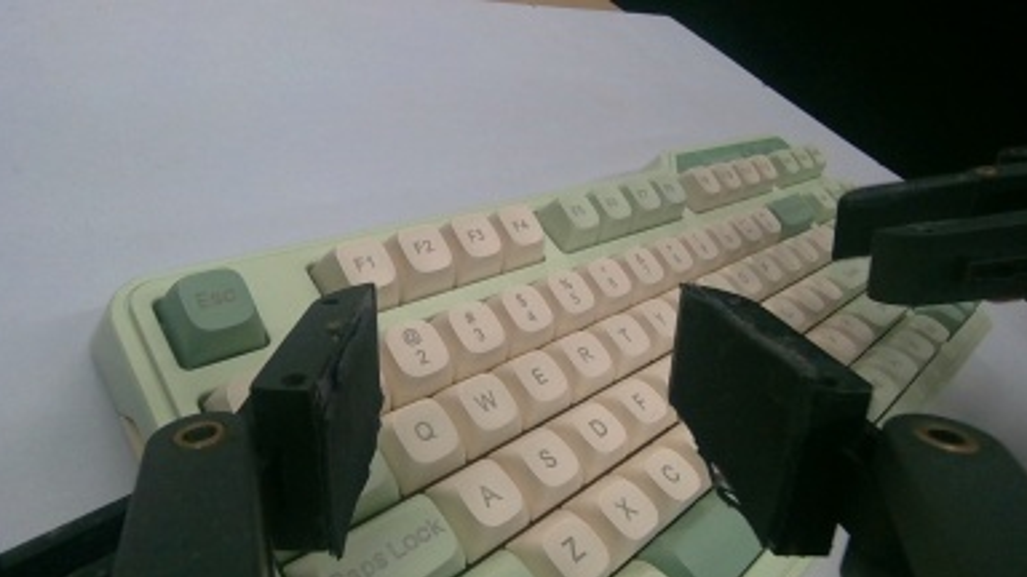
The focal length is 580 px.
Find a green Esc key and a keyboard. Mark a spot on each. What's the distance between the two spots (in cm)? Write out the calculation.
Green Esc key: at (207, 311), depth ~ 12.3 cm
Keyboard: at (544, 527), depth ~ 12.5 cm
Offset in the image plane ~ 8.6 cm
Depth offset = 12.5 - 12.3 = 0.2 cm
Straight-line distance = sqrt(offset in the image plane**2 + depth offset**2) = sqrt(8.6**2 + 0.2**2) = 8.6 cm
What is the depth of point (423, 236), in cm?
16.1
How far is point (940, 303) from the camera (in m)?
0.166
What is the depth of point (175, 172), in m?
0.204
